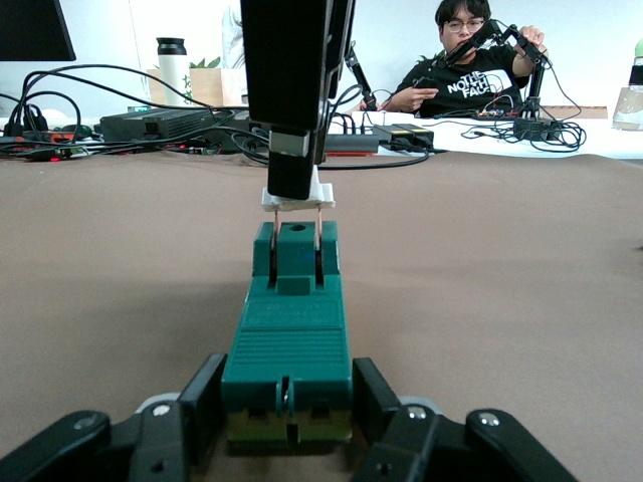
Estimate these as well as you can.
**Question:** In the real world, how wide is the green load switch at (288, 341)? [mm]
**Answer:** around 42 mm

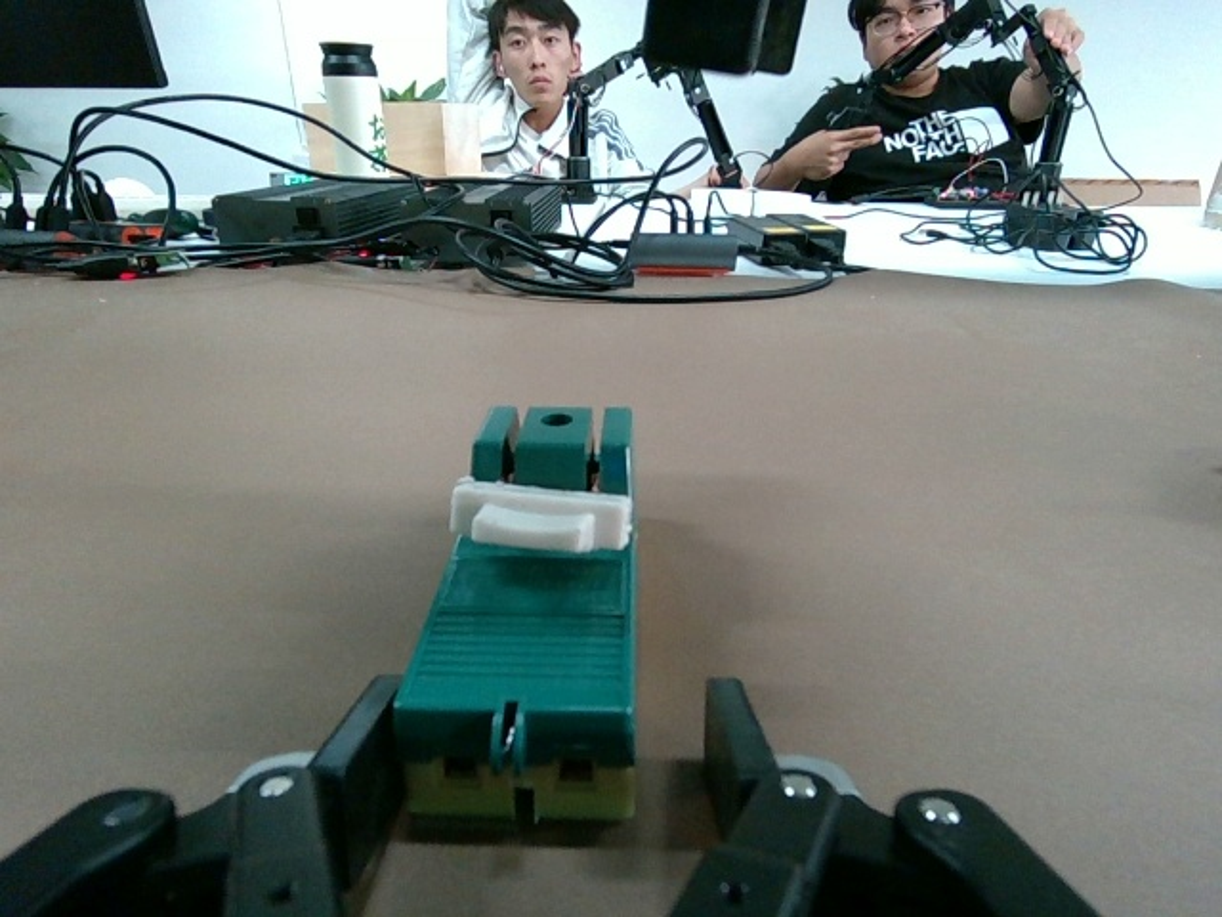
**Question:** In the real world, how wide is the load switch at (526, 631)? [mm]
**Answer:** around 43 mm

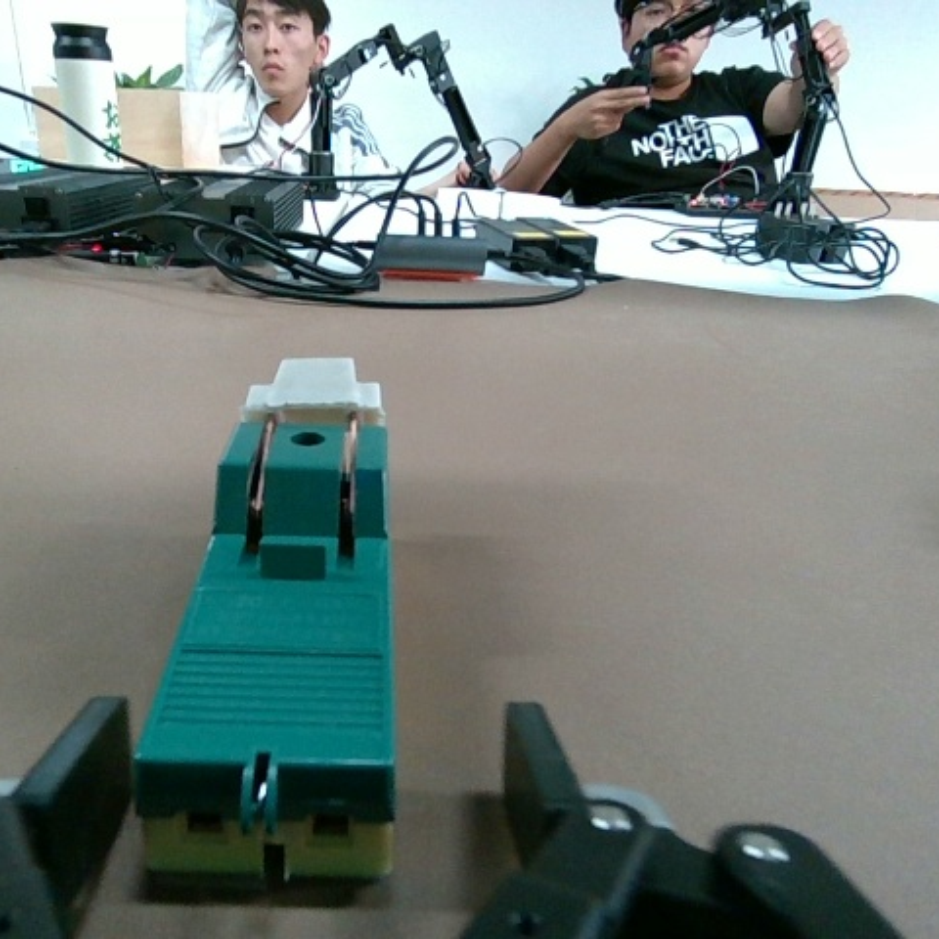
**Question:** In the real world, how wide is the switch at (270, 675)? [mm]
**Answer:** around 42 mm

